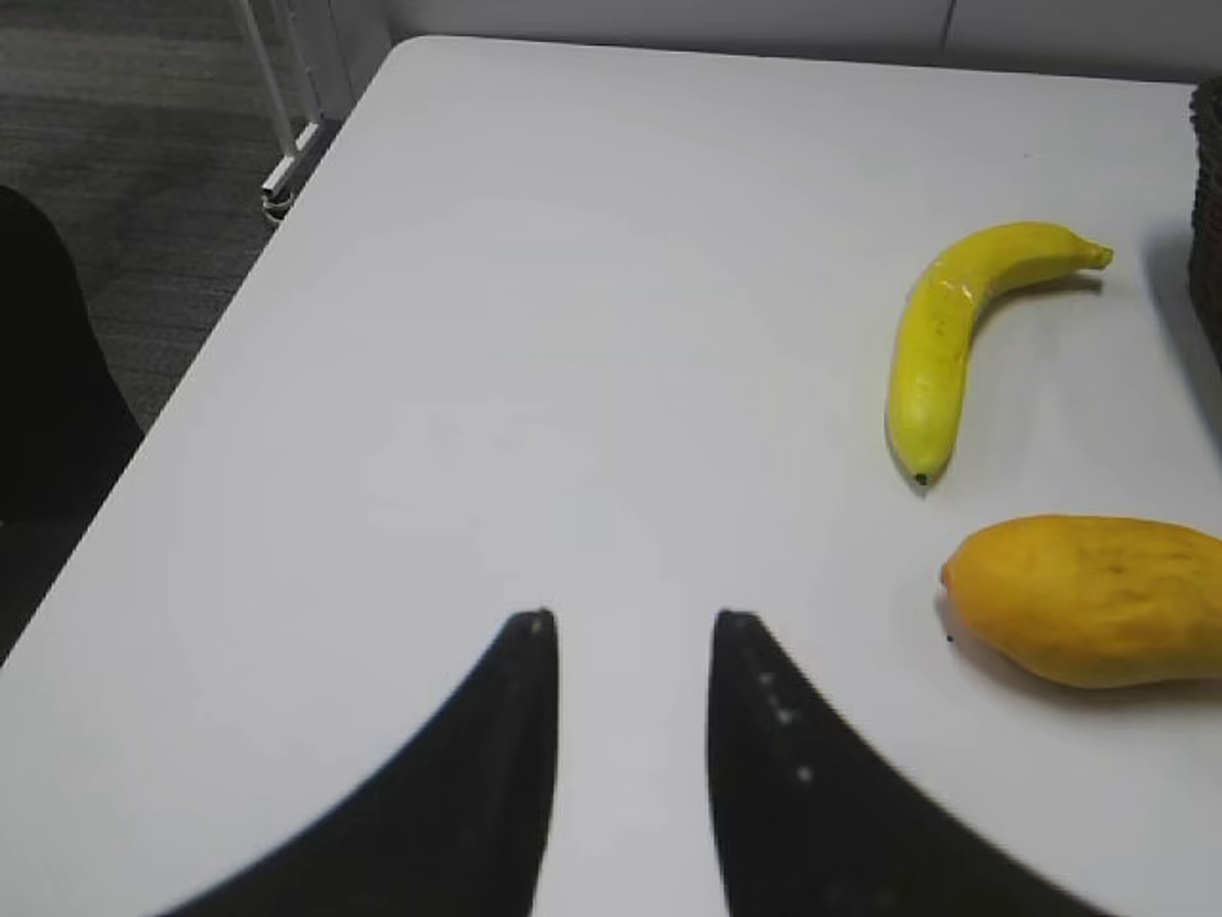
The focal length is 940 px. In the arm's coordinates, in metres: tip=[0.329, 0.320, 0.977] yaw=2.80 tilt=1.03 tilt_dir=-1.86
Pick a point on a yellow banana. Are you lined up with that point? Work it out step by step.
Yellow banana: pixel (953, 333)
Going straight down, the gripper lands: below the picture
Offset right in the picture: about 0.126 m
Offset up in the picture: about 0.231 m
Picture right, in the arm's axes = (cos(yaw), sin(yaw)) = (cos(2.80), sin(2.80)) = (-0.942, 0.335)
Picture up, in the arm's axes = (-sin(yaw), cos(yaw)) = (-0.335, -0.942)
Move = offset right * picture right + offset up * picture up = 0.126 * (-0.942, 0.335) + 0.231 * (-0.335, -0.942) = (-0.196, -0.175) m
Goal = tip + move = (0.329, 0.320) + (-0.196, -0.175) = (0.133, 0.145) m
Distance to move = sqrt((-0.196)^2 + (-0.175)^2) = 0.263 m
Lined up (within 0.02 m)? 0.263 >= 0.02, so no
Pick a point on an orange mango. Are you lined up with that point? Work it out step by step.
Orange mango: pixel (1091, 598)
Going straight down, the gripper lands: below the picture
Offset right in the picture: about 0.134 m
Offset up in the picture: about 0.094 m
Picture right, in the arm's axes = (cos(yaw), sin(yaw)) = (cos(2.80), sin(2.80)) = (-0.942, 0.335)
Picture up, in the arm's axes = (-sin(yaw), cos(yaw)) = (-0.335, -0.942)
Move = offset right * picture right + offset up * picture up = 0.134 * (-0.942, 0.335) + 0.094 * (-0.335, -0.942) = (-0.158, -0.044) m
Goal = tip + move = (0.329, 0.320) + (-0.158, -0.044) = (0.171, 0.276) m
Distance to move = sqrt((-0.158)^2 + (-0.044)^2) = 0.164 m
Lined up (within 0.02 m)? 0.164 >= 0.02, so no
